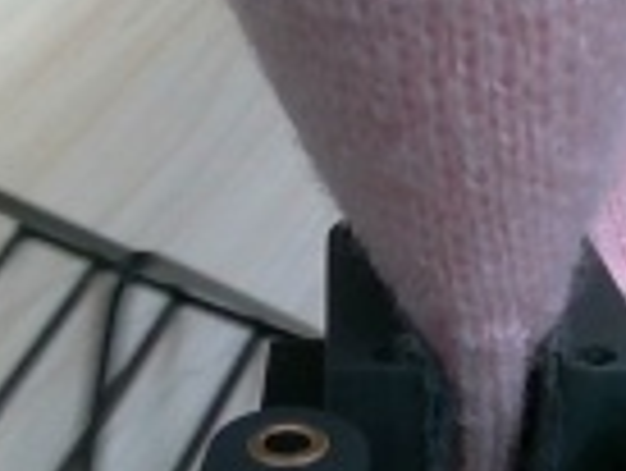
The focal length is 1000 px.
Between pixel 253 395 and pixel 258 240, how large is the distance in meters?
0.063

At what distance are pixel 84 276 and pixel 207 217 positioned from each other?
50mm

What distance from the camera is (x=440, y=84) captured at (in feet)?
0.220

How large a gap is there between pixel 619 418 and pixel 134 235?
0.985ft

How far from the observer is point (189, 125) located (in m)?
0.397

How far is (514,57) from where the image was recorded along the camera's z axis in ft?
0.214

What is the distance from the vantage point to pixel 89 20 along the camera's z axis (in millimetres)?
432

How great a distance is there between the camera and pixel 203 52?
0.422 m

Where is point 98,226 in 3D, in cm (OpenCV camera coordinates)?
(-7.8, -0.3, 36.7)

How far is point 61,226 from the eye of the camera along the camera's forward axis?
0.357 metres

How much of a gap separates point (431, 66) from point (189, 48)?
1.207ft

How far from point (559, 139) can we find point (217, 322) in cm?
28.0

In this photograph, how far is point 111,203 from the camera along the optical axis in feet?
1.227

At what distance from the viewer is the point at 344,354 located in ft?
0.266

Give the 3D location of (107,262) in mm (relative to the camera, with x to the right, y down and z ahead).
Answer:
(-72, 9, 352)

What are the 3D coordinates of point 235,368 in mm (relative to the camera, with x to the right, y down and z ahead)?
(-25, 43, 329)

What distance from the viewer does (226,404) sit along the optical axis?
325 mm
